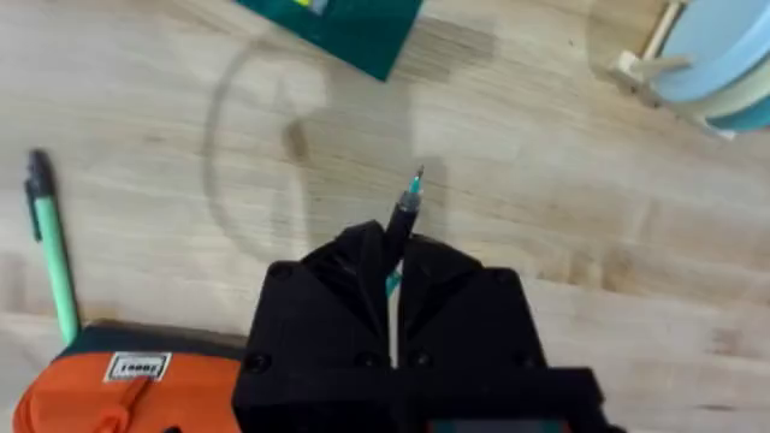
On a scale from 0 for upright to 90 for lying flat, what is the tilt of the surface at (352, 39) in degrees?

88

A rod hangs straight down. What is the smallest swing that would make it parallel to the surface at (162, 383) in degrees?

16

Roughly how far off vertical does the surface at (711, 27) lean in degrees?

10

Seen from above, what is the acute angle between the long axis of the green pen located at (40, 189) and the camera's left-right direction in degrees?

89

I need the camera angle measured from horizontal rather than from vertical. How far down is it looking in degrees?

74

